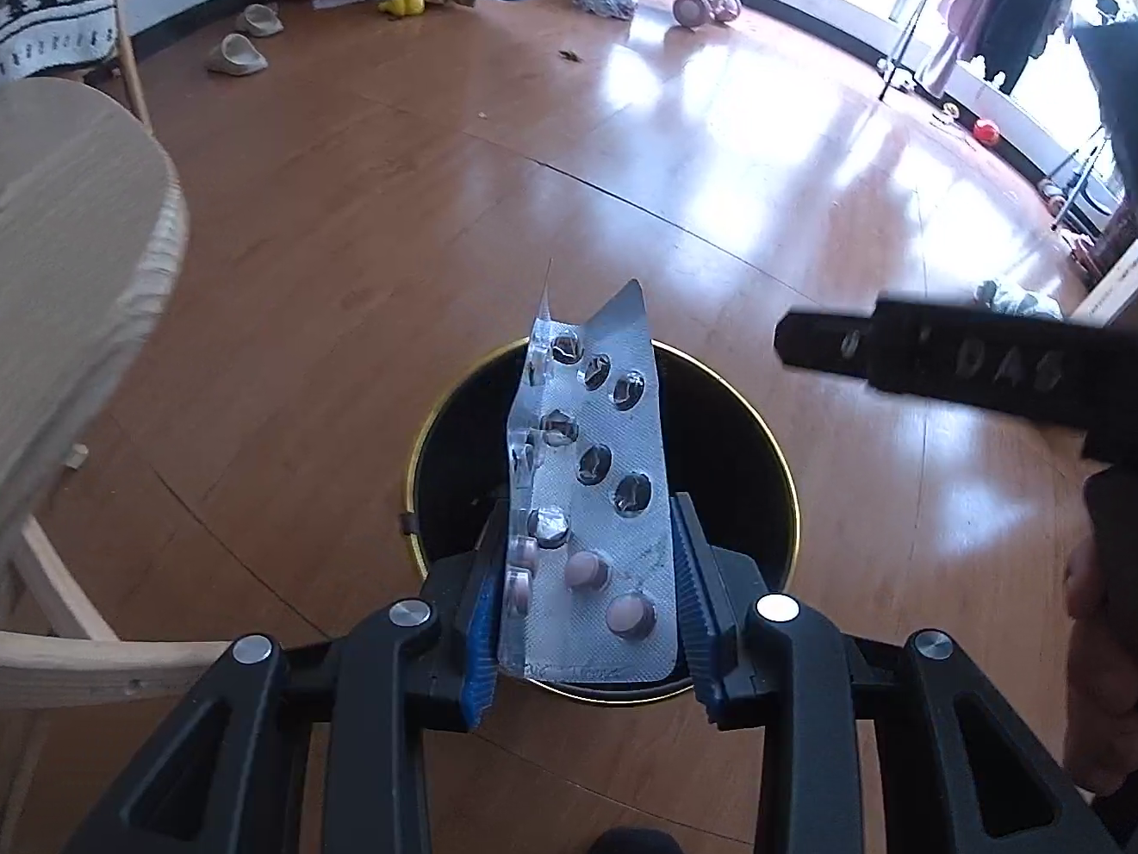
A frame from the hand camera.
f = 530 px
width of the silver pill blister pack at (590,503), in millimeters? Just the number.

31

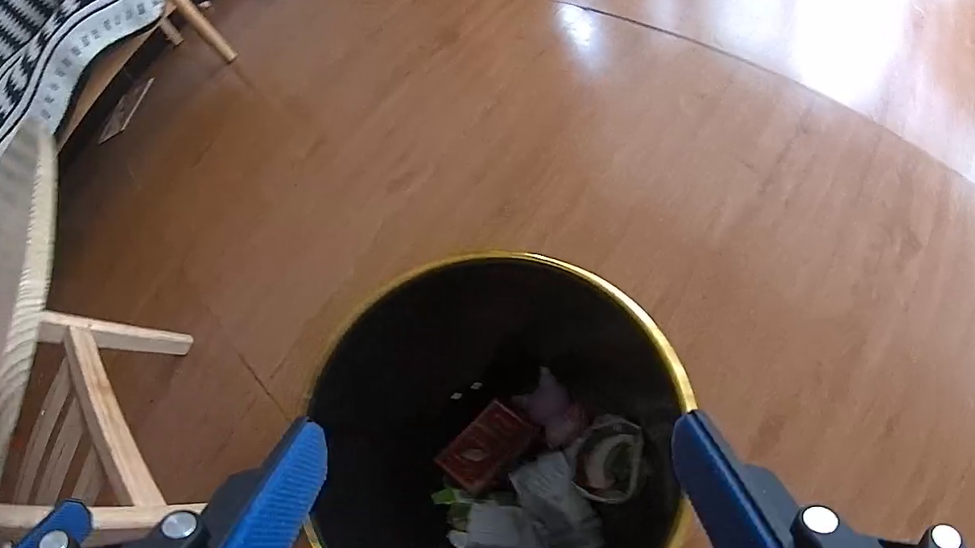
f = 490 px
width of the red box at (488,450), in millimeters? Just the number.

57

